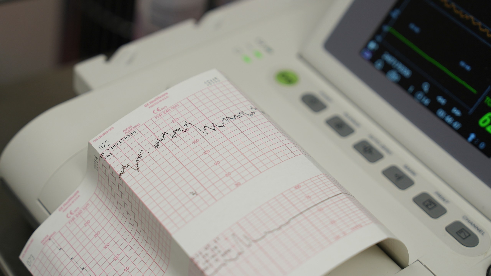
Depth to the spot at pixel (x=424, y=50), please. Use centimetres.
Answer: It's about 37.9 centimetres away.
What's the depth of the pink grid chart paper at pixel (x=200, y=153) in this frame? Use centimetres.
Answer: Roughly 32.1 centimetres.
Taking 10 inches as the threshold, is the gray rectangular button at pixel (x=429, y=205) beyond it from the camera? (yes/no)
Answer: yes
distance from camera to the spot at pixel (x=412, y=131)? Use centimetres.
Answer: Estimated at 38.6 centimetres.
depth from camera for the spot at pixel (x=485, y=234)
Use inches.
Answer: Estimated at 13.9 inches.
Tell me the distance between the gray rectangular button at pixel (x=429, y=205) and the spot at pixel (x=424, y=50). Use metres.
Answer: It's about 0.094 metres.
